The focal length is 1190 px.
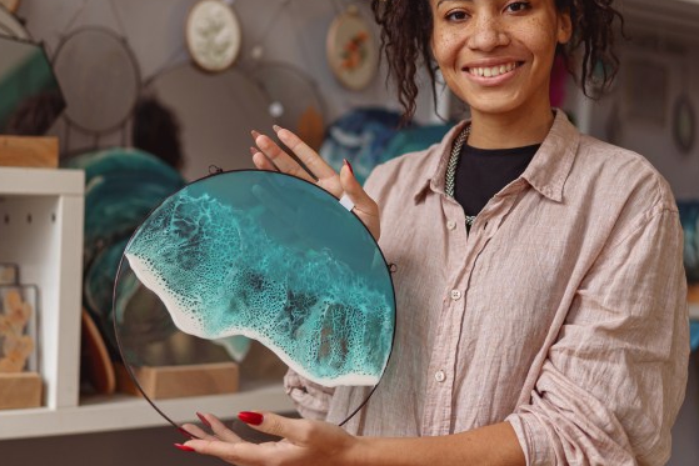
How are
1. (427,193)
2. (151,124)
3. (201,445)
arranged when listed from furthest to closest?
(151,124) > (427,193) > (201,445)

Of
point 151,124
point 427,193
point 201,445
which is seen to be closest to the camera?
point 201,445

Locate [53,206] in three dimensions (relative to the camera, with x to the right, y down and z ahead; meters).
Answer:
(-0.42, -0.04, 1.68)

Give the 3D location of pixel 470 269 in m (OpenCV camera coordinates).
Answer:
(0.13, 0.04, 1.32)

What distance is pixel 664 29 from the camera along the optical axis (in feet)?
9.48

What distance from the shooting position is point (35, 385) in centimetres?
166

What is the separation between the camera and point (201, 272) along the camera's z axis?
4.13 feet

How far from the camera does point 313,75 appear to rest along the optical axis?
2.32 meters

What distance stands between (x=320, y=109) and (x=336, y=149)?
0.12 metres

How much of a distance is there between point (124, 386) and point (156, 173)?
0.35 metres

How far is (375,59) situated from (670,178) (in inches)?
39.1

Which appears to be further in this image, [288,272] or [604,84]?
[604,84]

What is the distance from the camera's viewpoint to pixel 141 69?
2.09 meters

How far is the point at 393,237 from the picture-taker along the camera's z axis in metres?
1.42

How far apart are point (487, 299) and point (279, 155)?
11.1 inches

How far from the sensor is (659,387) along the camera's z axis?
127 centimetres

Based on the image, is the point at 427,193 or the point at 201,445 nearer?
the point at 201,445

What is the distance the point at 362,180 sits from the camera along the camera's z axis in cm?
211

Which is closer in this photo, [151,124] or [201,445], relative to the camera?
[201,445]

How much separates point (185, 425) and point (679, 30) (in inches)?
82.4

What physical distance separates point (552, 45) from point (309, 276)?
38 cm

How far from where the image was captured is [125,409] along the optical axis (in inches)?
68.8

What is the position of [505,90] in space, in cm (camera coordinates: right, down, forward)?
(17, -16, 131)
